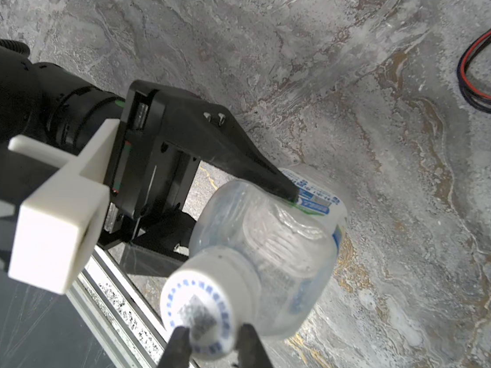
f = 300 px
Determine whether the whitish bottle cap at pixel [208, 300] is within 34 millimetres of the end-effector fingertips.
Yes.
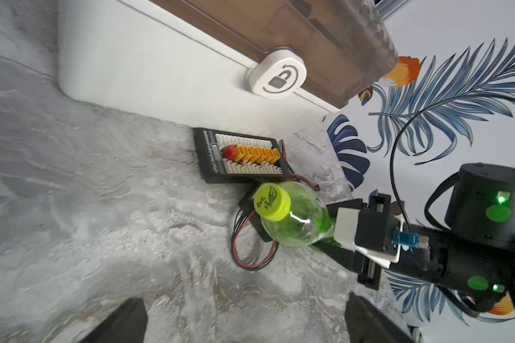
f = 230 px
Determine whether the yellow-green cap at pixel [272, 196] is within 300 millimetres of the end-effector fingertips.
Yes.
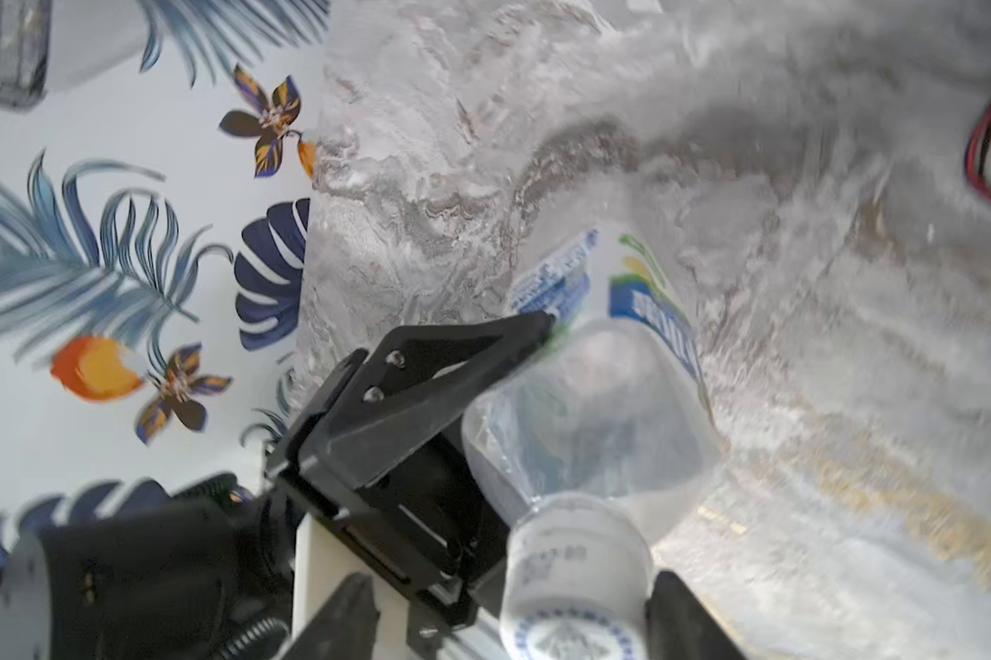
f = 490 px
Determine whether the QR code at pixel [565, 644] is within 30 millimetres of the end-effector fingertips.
Yes.
